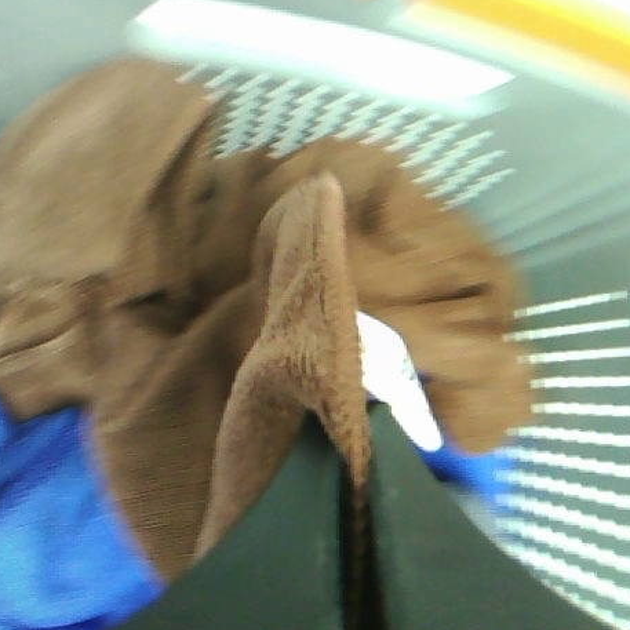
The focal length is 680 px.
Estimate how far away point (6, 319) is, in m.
0.244
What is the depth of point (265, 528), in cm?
7.8
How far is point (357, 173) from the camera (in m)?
0.269
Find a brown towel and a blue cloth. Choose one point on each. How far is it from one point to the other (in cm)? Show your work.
Brown towel: at (137, 330), depth: about 22.3 cm
Blue cloth: at (21, 547), depth: about 21.2 cm
Offset in the image plane: about 7.4 cm
Depth offset = 22.3 - 21.2 = 1.1 cm
Distance = sqrt(offset in the image plane^2 + depth offset^2) = sqrt(7.4^2 + 1.1^2) = 7.5 cm
